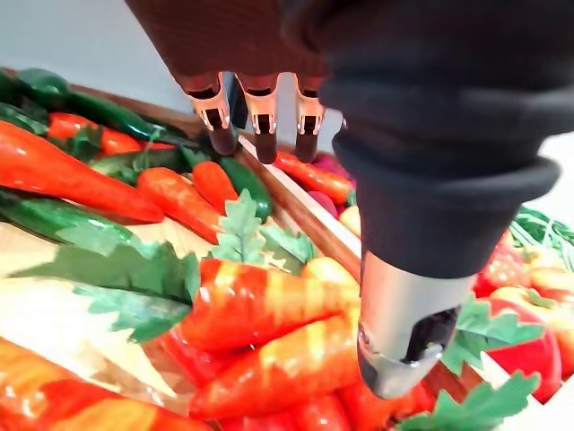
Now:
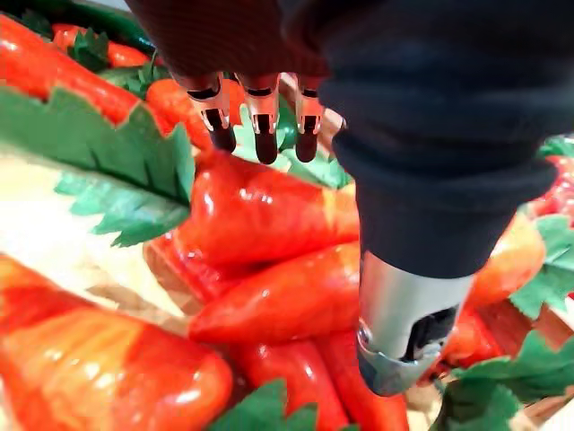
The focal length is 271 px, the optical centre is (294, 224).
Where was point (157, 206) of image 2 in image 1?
[164, 305]
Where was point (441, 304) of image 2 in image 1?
on the gripper
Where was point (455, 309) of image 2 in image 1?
on the gripper
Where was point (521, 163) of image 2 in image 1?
on the gripper
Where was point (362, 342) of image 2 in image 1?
on the gripper
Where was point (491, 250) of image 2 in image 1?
on the gripper
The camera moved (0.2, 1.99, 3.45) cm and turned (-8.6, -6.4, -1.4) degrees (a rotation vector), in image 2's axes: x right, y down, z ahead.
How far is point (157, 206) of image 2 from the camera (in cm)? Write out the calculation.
In image 1: (164, 305)
Lens distortion: small
With the camera's turn undone = (164, 305) rotated by (8.6, 6.4, 1.4) degrees = (202, 257)
Parallax in y = 257 - 206 = 51 px
Pixels from centre = 257 - 224 = 33 px
Depth = (focal length · move down - pixels from centre · move ahead) / parallax = (271 · 1.99 - 33 · 3.45) / 51 = (539.29 - 113.85) / 51 = 425.44 / 51 = 8.3 cm
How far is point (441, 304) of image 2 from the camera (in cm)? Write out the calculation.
In image 1: it moves with the camera, so can't triangulate
Depth by eye ≈ 6.3 cm
